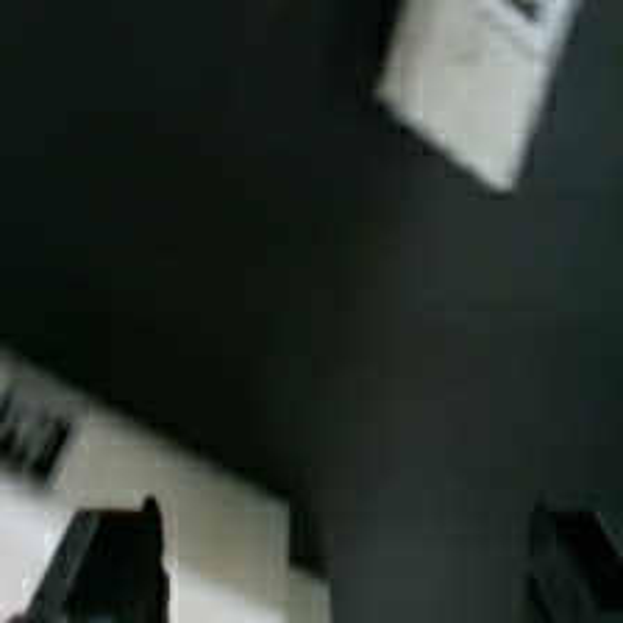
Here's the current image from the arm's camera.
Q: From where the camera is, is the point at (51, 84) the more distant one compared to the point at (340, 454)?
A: nope
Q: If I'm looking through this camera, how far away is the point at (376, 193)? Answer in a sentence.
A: The camera is 138 mm from the point at (376, 193).
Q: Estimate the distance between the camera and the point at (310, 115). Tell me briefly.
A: 133 mm.
